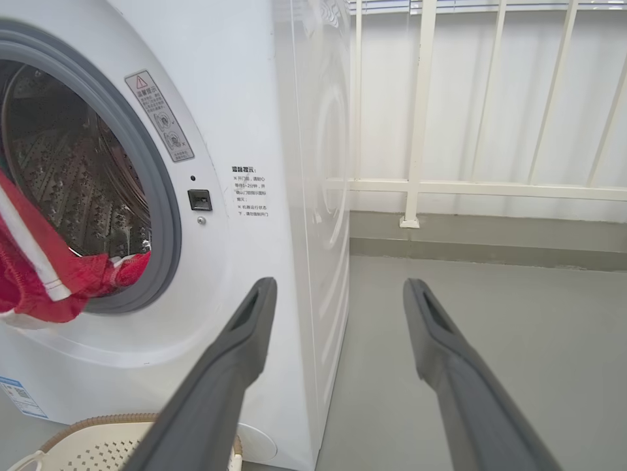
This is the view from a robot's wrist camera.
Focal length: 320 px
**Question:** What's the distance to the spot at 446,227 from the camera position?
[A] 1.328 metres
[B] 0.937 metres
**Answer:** A

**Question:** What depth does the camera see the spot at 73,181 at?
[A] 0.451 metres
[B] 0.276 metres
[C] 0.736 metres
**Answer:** C

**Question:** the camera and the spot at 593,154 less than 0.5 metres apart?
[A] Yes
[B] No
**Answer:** B

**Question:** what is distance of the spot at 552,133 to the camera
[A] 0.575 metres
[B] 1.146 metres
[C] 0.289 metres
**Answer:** B

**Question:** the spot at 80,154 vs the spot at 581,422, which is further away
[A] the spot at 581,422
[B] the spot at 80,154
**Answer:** B

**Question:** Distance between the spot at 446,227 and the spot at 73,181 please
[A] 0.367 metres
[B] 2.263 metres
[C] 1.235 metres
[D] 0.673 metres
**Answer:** C

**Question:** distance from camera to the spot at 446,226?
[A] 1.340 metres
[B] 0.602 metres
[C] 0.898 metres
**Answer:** A

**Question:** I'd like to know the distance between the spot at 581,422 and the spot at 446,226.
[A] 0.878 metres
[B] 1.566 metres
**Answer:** A

